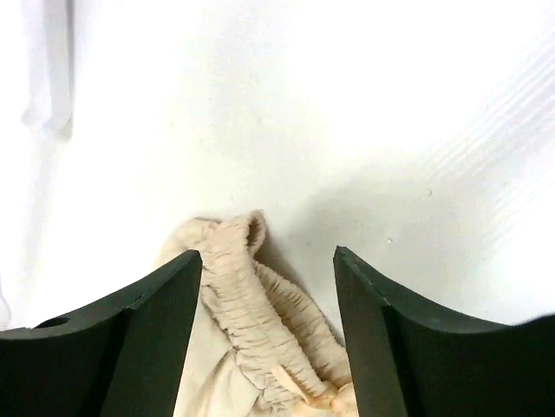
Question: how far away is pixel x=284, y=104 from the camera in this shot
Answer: approx. 220 millimeters

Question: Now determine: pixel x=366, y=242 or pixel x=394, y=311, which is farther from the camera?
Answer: pixel x=366, y=242

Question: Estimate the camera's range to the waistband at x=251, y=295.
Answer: approx. 246 millimeters

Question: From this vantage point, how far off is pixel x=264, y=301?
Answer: approx. 245 millimeters

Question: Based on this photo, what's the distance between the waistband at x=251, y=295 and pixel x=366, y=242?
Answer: approx. 90 millimeters

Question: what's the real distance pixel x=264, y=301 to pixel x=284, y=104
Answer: approx. 136 millimeters

